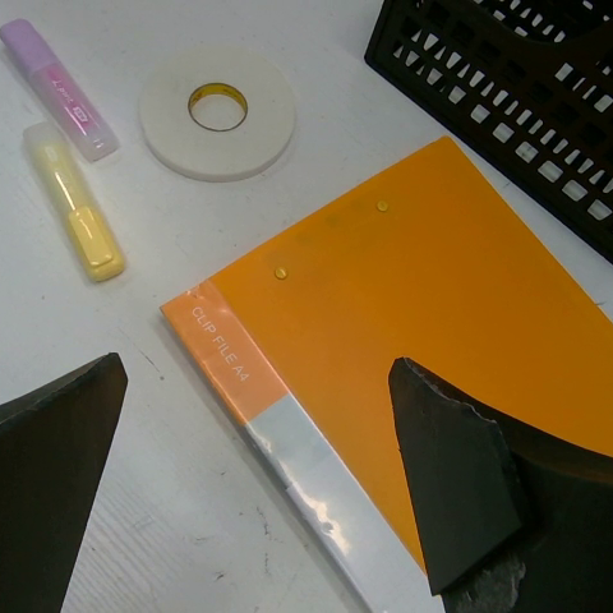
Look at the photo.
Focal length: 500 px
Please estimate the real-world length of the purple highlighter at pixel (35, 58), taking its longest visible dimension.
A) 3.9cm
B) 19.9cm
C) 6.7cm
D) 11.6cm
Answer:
D
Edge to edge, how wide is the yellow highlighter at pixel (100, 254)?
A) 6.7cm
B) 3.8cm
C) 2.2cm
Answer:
C
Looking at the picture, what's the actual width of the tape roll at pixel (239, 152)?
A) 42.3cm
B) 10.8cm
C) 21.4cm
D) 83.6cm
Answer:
B
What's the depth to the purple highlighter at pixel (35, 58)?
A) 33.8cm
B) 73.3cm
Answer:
A
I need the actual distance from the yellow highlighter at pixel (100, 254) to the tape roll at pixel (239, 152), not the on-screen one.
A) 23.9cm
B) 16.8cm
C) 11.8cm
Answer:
C
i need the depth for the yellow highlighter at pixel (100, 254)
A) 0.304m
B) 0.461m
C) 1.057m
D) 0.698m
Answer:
A
